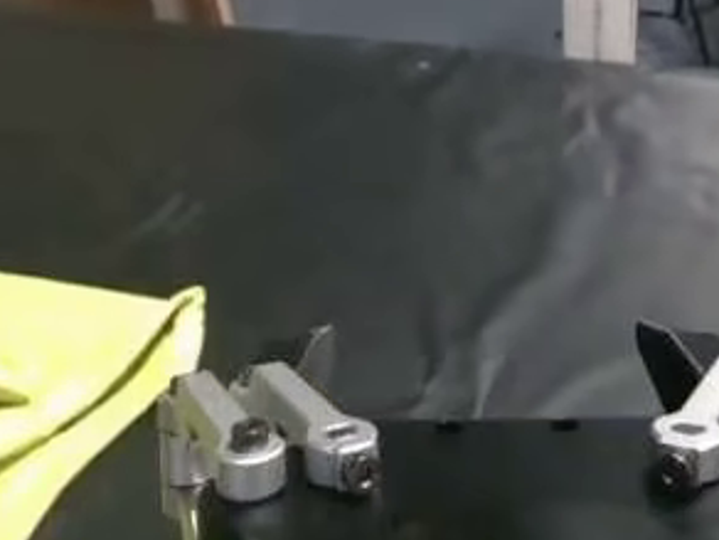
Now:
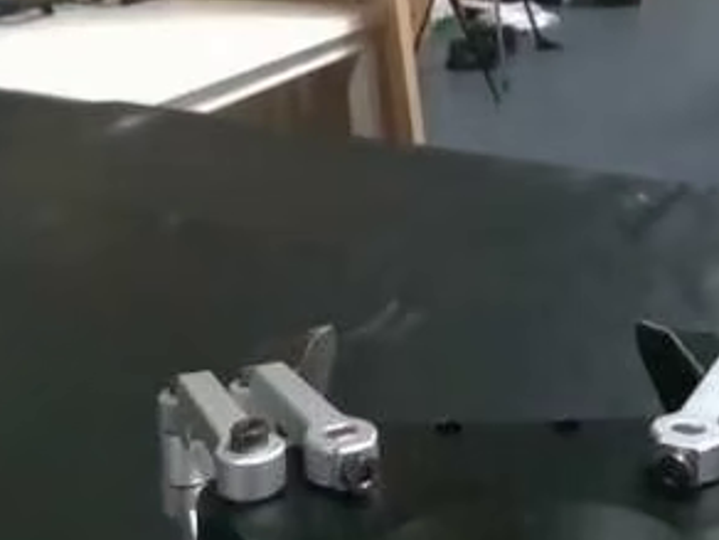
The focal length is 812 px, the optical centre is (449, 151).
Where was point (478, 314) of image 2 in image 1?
[263, 199]
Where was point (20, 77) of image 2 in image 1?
out of view
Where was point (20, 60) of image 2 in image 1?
out of view
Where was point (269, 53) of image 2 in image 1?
out of view
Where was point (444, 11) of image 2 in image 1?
out of view
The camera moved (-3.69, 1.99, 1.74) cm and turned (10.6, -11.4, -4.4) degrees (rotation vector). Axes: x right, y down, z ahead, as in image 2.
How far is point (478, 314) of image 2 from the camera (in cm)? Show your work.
In image 1: (263, 199)
Lens distortion: small
Corrected for the turn = (263, 199) rotated by (-10.6, 11.4, 4.4) degrees = (416, 342)
Disparity in x = 416 - 478 = -62 px
Pixels from centre = 416 - 449 = -33 px
Depth = (focal length * move right - pixels from centre * move ahead) / disparity = (812 * (-3.69) - (-33) * 1.74) / (-62) = (-2996.28 - (-57.42)) / (-62) = -2938.86 / (-62) = 47.4 cm
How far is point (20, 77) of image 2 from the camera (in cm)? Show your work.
In image 1: out of view, so can't triangulate
Depth: about 110.3 cm
